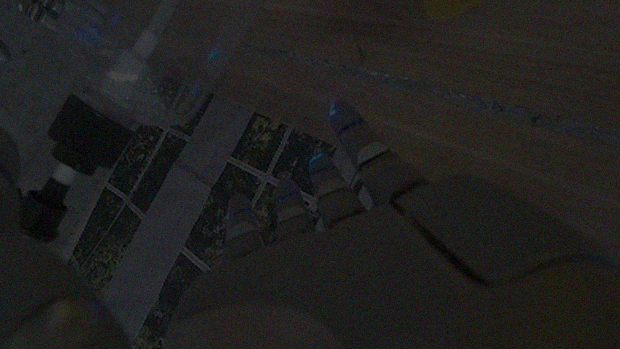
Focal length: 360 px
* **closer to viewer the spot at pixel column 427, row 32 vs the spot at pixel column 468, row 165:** the spot at pixel column 427, row 32
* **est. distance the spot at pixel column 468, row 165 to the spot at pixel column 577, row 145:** 13.2 cm
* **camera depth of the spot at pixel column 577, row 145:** 26.7 cm
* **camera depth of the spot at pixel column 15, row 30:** 67.8 cm
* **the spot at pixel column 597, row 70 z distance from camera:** 20.0 cm
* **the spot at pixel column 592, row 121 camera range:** 23.6 cm
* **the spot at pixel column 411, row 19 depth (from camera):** 23.9 cm
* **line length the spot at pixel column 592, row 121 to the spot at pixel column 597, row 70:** 4.7 cm
